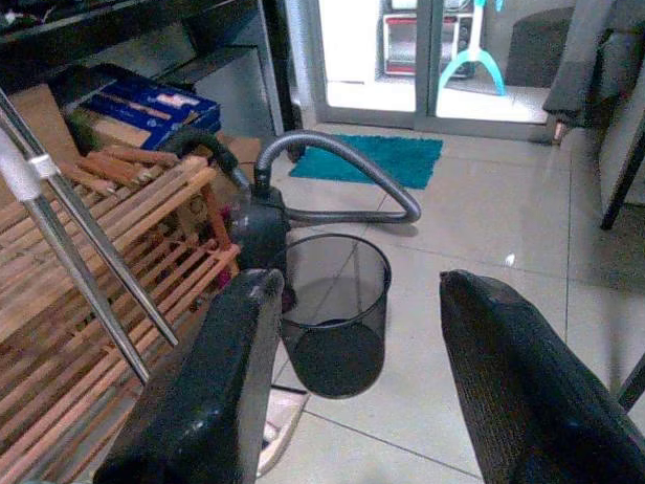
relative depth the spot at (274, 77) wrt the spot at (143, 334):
0.696 m
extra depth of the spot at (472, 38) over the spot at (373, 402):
0.553 m
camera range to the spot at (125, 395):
0.829 m
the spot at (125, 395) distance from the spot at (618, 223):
1.280 m
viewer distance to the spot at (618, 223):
1.139 m
